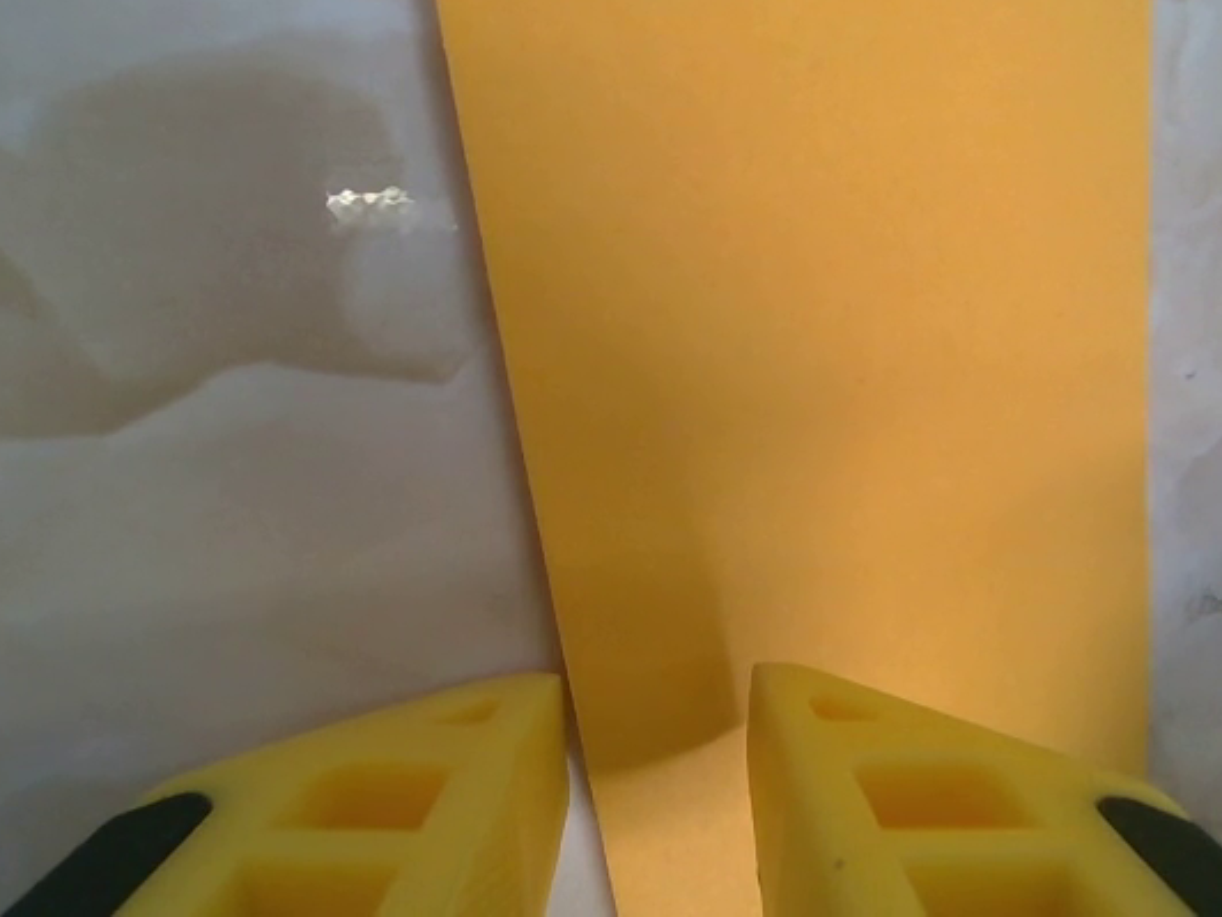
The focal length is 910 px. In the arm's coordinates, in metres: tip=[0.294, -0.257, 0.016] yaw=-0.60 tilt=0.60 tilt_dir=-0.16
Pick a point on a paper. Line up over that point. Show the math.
Paper: at (811, 198)
Where the gripper would land: (636, 687)
Offset right in the picture ≈ 0.022 m
Offset up in the picture ≈ 0.051 m
Picture right, in the arm's axes = (cos(yaw), sin(yaw)) = (cos(-0.60), sin(-0.60)) = (0.825, -0.565)
Picture up, in the arm's axes = (-sin(yaw), cos(yaw)) = (0.565, 0.825)
Move = offset right × picture right + offset up × picture up = 0.022 × (0.825, -0.565) + 0.051 × (0.565, 0.825) = (0.047, 0.030) m
New position = tip + move = (0.294, -0.257) + (0.047, 0.030) = (0.341, -0.227) m
Length of the move = √(0.047² + 0.030²) = 0.056 m
Already lined up (within 0.02 m)? 0.056 ≥ 0.02, so no
